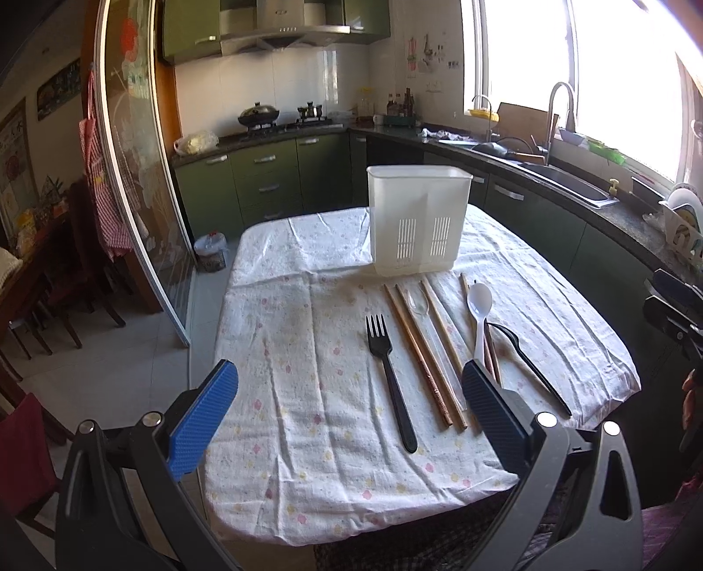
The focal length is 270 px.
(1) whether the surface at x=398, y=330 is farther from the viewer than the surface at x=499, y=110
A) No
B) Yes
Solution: A
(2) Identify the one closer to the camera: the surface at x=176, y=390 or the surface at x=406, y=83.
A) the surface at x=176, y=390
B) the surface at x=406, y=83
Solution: A
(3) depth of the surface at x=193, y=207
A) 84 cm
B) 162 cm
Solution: B
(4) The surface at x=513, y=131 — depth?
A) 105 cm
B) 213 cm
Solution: A
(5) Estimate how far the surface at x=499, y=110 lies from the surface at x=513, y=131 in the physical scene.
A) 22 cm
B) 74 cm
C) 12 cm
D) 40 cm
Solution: A
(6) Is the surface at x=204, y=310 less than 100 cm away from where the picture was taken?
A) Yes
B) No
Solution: B
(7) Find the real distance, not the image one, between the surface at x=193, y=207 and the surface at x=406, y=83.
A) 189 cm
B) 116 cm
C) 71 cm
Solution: A
